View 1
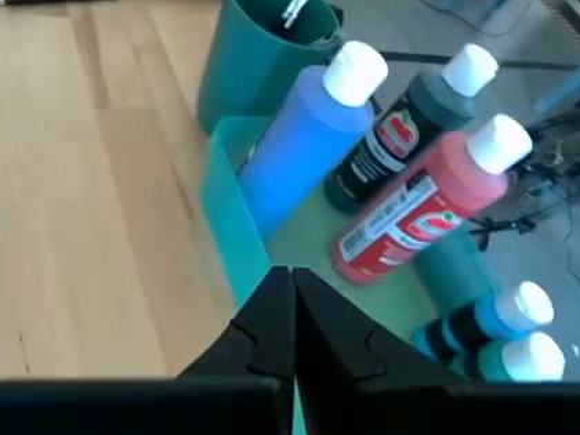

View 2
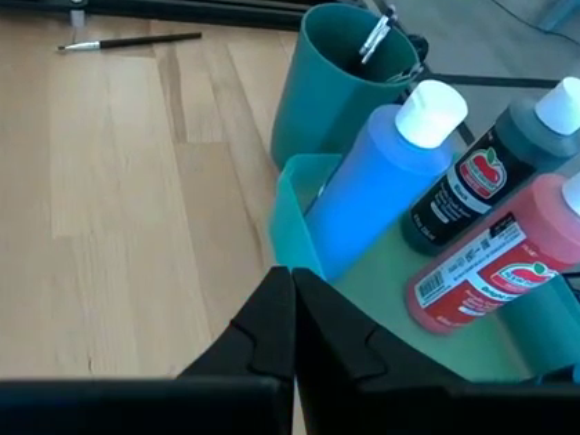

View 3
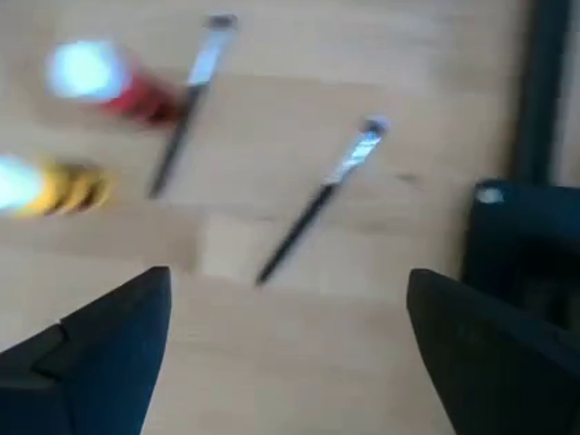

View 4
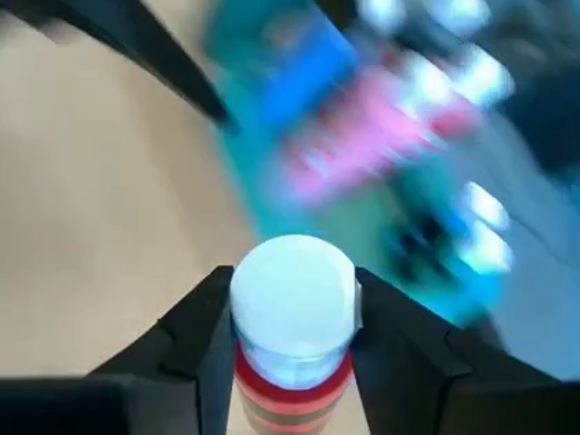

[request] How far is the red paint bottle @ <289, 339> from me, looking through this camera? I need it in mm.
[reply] 84 mm
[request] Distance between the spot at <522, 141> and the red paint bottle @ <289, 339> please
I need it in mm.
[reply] 2878 mm
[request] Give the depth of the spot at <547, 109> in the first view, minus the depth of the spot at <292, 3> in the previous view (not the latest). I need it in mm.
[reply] 2502 mm
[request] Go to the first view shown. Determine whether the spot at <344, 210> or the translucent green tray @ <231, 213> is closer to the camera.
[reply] the translucent green tray @ <231, 213>
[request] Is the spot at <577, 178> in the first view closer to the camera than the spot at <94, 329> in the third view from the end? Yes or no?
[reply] no
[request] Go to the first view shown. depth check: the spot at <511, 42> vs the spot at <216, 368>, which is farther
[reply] the spot at <511, 42>
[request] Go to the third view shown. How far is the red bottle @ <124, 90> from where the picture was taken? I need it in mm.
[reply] 227 mm
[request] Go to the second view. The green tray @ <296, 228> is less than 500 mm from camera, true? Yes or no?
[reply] yes
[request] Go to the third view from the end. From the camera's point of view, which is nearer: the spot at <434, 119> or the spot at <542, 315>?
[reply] the spot at <434, 119>
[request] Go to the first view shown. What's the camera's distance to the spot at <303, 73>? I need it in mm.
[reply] 248 mm
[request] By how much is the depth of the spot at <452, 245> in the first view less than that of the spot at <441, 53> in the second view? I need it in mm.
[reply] 1968 mm
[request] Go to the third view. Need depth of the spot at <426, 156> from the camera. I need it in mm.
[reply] 296 mm
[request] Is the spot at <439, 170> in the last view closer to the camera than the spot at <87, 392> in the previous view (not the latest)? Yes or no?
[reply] no
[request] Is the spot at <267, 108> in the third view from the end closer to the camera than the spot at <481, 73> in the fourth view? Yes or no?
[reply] no
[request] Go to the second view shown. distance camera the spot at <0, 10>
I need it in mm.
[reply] 380 mm
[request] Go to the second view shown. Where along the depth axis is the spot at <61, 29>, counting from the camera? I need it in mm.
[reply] 391 mm
